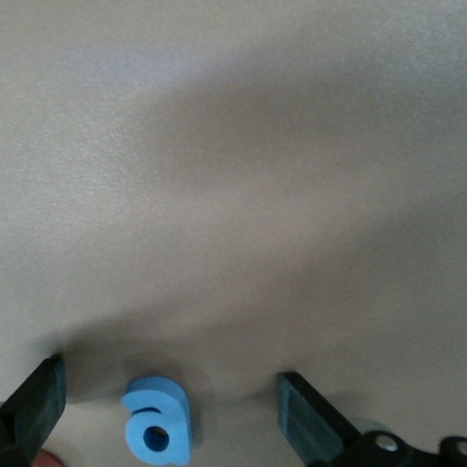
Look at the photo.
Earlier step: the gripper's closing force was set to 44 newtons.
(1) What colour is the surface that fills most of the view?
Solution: The surface is a greyish beige.
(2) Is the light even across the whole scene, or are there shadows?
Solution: The light is uneven, with soft, blurry shadows falling across the surface.
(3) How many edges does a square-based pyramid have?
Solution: Eight edges
(4) Tell me how far the end effector's fingertips are from the blue letter at <160, 421>.
Solution: 28 millimeters.
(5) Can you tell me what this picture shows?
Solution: It shows a blue piece shaped like a 9 or a lowercase g lying on a plain greyish-beige surface between two dark gripper fingers, with a bit of something red at the bottom edge.
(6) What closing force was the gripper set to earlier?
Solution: The closing force was set to 44 newtons.
